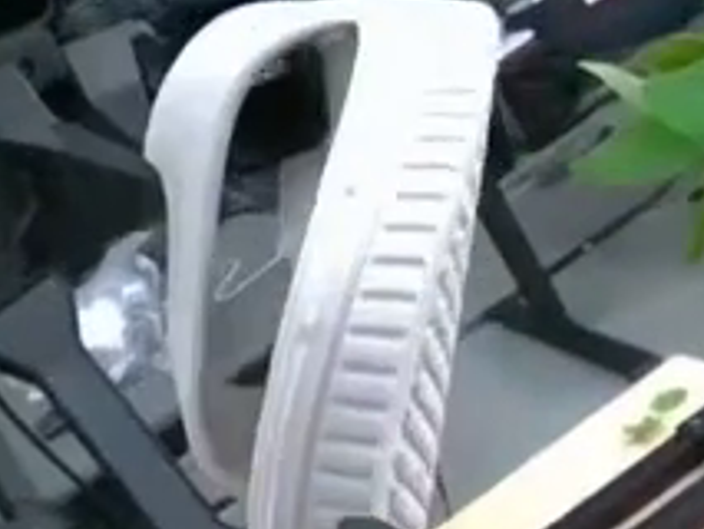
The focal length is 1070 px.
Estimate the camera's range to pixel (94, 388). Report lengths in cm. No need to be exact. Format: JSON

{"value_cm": 65}

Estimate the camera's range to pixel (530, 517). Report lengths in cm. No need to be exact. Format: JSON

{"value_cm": 84}

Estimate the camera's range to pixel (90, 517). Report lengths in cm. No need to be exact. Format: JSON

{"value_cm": 106}

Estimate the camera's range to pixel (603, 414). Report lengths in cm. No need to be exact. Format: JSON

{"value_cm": 92}

